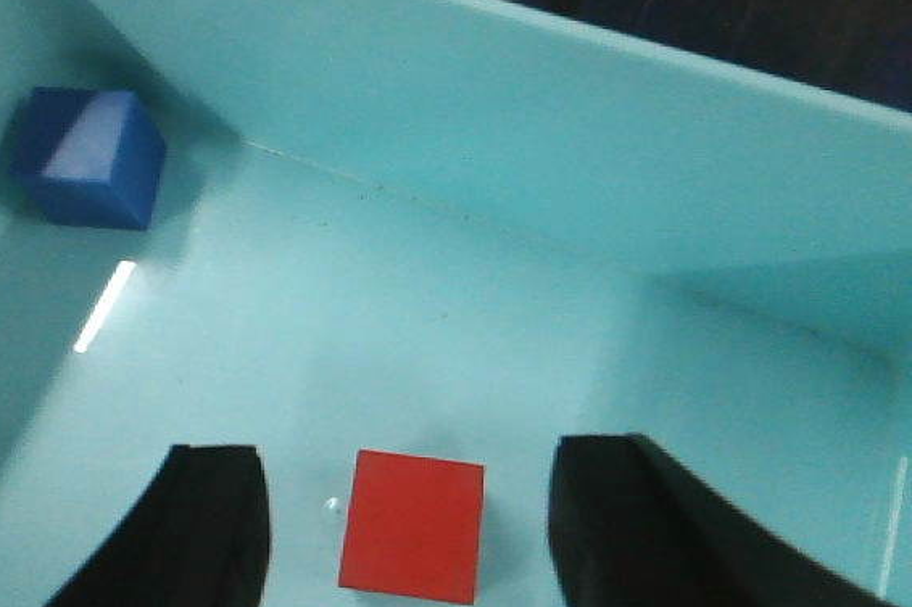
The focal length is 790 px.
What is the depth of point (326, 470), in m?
0.254
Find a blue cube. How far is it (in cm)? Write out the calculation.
Location: (91, 145)
Edge pixels: (17, 153), (162, 161)
Size in pixels = sqrt((162 - 17)^2 + (161 - 153)^2) = 145 px
Real size: about 4.8 cm
Distance from the camera = focal length * real size / size in pixels = 790 * 4.8 / 145 = 26.2 cm
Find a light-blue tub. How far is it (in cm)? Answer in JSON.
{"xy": [466, 226], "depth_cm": 28.5}
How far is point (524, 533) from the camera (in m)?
0.246
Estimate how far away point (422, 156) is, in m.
0.263
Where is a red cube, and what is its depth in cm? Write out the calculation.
Location: (416, 507)
Edge pixels: (406, 594), (424, 458)
Size in pixels = sqrt((424 - 406)^2 + (594 - 458)^2) = 137 px
Real size: about 3.5 cm
Distance from the camera = focal length * real size / size in pixels = 790 * 3.5 / 137 = 20.2 cm
